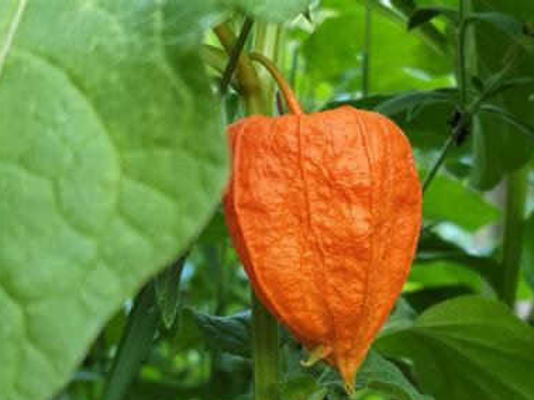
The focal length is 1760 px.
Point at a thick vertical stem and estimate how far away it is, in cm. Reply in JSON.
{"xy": [513, 234], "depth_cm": 52.5}
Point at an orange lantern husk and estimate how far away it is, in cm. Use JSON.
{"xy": [324, 223], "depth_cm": 33.4}
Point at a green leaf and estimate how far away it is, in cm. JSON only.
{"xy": [498, 395], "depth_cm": 45.4}
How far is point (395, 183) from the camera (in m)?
0.339
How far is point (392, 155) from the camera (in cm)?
33.8
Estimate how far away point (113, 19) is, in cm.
30.3
